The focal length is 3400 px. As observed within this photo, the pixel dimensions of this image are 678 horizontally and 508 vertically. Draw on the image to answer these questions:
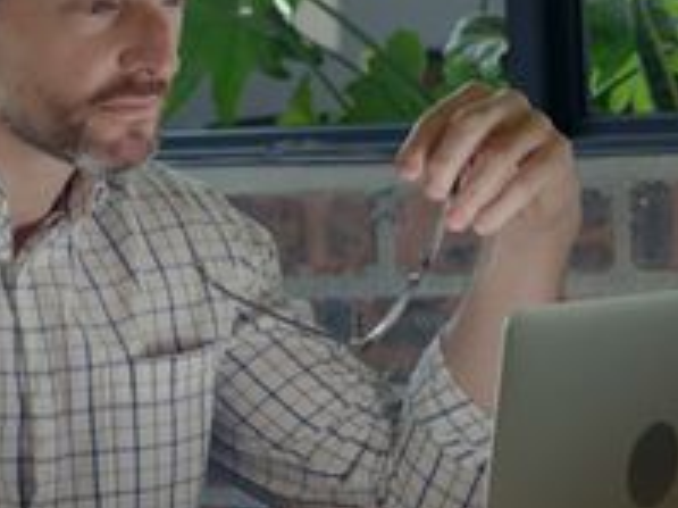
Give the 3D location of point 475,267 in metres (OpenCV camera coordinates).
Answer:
(0.12, 0.01, 2.92)

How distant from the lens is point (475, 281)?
264 centimetres

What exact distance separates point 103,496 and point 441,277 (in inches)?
19.5

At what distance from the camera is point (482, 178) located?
98.1 inches

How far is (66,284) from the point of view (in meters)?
2.57

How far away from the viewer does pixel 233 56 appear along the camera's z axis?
3.12m

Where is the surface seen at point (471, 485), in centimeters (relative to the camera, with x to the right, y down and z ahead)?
(10, 18, 261)

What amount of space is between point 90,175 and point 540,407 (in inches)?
28.7

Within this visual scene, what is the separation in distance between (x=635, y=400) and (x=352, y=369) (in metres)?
0.71

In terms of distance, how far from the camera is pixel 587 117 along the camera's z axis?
2892mm

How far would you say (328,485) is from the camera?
2.69 meters

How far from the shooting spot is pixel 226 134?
3111 mm

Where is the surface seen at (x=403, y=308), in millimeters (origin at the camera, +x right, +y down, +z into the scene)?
(55, 47, 2916)

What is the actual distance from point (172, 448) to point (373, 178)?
1.50ft

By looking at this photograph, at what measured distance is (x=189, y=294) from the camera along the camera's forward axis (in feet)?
8.73

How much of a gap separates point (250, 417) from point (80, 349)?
210 millimetres

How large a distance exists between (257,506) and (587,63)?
0.54 metres

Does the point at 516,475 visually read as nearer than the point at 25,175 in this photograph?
Yes

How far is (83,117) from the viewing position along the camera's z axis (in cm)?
254
